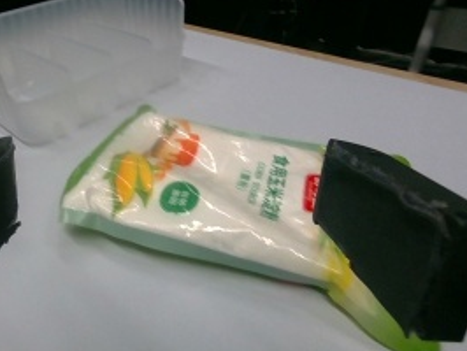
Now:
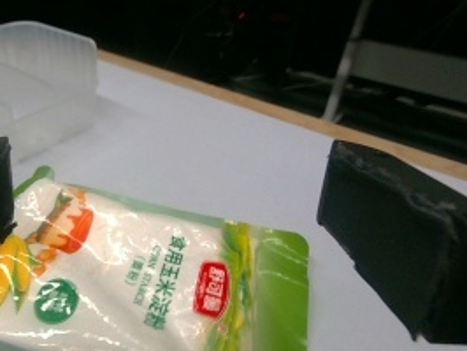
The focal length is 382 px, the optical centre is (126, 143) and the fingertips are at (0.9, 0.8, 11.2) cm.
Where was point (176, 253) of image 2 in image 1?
[280, 168]
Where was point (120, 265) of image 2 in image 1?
[229, 176]
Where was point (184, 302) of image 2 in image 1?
[293, 203]
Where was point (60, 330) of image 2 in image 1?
[186, 220]
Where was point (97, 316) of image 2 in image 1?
[217, 211]
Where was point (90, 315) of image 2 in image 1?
[210, 209]
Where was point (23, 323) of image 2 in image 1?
[153, 214]
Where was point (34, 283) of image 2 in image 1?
[156, 185]
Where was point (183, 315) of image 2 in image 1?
[294, 212]
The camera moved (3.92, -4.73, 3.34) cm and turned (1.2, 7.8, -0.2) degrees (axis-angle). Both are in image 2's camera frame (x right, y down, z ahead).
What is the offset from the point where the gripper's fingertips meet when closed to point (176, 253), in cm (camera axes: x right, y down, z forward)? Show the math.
Same point in image 1: (280, 168)
Lens distortion: small
Corrected for the turn = (280, 168) rotated by (-1.2, -7.8, 0.2) degrees = (222, 175)
Disparity in y = 175 − 253 = -78 px
Pixels from centre = 175 − 143 = 32 px
Depth = (focal length × move down − pixels from centre × move ahead) ÷ disparity = (382 × (-4.73) − 32 × 3.34) ÷ (-78) = (-1806.86 − 106.88) ÷ (-78) = -1913.74 ÷ (-78) = 24.5 cm
Right of the camera = (x − centre x) × depth ÷ focal length = (176 − 126) × 24.5 ÷ 382 = 3.2 cm
Down from the camera = (y − centre y) × depth ÷ focal length = (253 − 143) × 24.5 ÷ 382 = 7.1 cm
Offset = (right, down, depth) − fingertips = (3.2, 7.1, 24.5) − (0.9, 0.8, 11.2) = (2.3, 6.3, 13.3) cm
Between the fingers? no
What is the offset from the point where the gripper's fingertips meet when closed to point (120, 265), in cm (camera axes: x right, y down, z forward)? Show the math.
Same point in image 1: (229, 176)
Lens distortion: small
Corrected for the turn = (229, 176) rotated by (-1.2, -7.8, 0.2) degrees = (175, 183)
Disparity in y = 183 − 265 = -82 px
Pixels from centre = 183 − 143 = 40 px
Depth = (focal length × move down − pixels from centre × move ahead) ÷ disparity = (382 × (-4.73) − 40 × 3.34) ÷ (-82) = (-1806.86 − 133.6) ÷ (-82) = -1940.46 ÷ (-82) = 23.7 cm
Right of the camera = (x − centre x) × depth ÷ focal length = (120 − 126) × 23.7 ÷ 382 = -0.4 cm
Down from the camera = (y − centre y) × depth ÷ focal length = (265 − 143) × 23.7 ÷ 382 = 7.6 cm
Offset = (right, down, depth) − fingertips = (-0.4, 7.6, 23.7) − (0.9, 0.8, 11.2) = (-1.3, 6.8, 12.5) cm
Between the fingers? no
